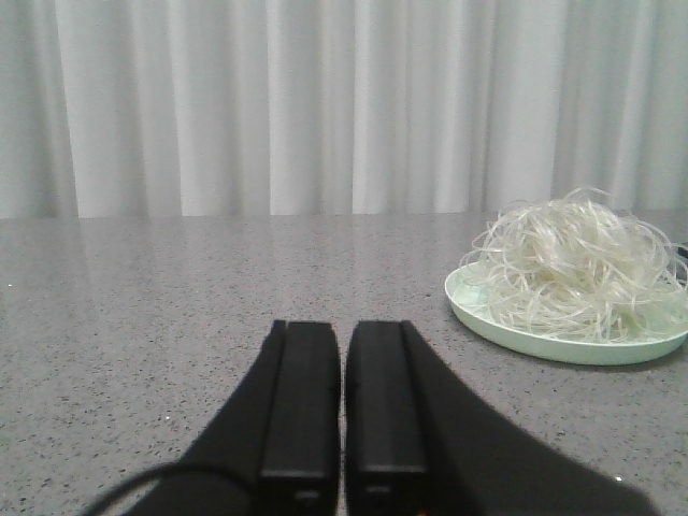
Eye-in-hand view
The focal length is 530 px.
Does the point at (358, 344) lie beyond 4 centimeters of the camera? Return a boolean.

True

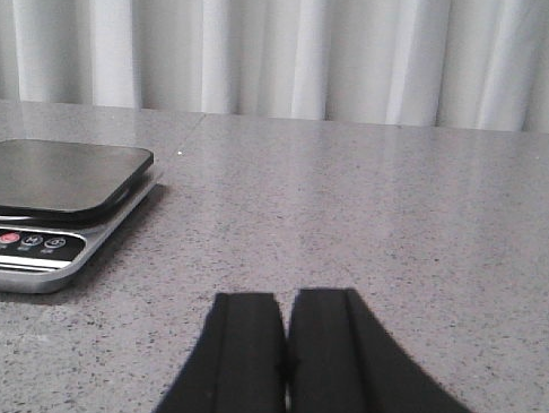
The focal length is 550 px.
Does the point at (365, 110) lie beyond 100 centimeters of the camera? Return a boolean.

False

